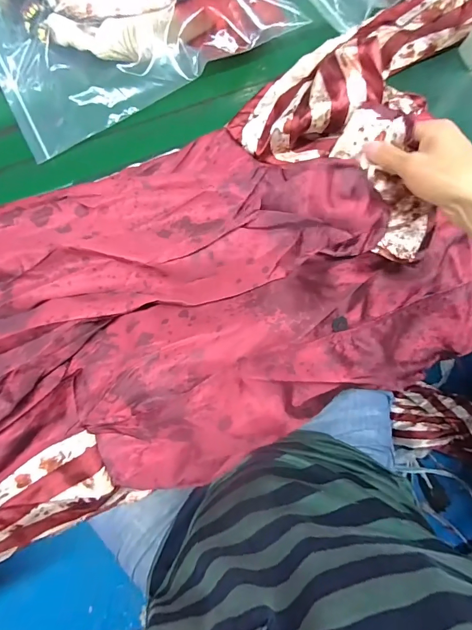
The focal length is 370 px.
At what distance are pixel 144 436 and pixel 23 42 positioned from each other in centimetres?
52.2

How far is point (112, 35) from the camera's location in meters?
0.441

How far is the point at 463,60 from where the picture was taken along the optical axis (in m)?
0.471

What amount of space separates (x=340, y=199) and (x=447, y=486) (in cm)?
111.5

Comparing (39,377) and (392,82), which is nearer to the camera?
(39,377)

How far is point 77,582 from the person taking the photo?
1.090 metres

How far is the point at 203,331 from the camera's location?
0.387m

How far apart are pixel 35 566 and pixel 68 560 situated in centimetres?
9.9

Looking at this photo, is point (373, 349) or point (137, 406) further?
point (373, 349)

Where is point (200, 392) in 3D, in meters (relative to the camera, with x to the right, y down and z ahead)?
(-0.035, 0.073, 0.369)

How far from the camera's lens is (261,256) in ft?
1.373

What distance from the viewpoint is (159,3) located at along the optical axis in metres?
0.418

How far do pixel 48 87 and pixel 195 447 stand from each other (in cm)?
47.2

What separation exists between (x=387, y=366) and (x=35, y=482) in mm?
397

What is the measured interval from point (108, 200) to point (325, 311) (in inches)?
10.58

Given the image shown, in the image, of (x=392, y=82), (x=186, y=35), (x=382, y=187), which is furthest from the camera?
(x=392, y=82)

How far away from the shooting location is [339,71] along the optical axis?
39.4 cm

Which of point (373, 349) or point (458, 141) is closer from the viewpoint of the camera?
point (458, 141)

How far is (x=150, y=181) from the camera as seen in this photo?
417 mm

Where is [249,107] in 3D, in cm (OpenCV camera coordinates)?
(1.7, -26.1, 44.0)

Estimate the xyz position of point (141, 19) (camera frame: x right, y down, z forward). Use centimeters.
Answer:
(-11.8, -36.9, 42.3)

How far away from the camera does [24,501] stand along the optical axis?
39.9cm

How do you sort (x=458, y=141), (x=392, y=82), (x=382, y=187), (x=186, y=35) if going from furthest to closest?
(x=392, y=82)
(x=186, y=35)
(x=382, y=187)
(x=458, y=141)
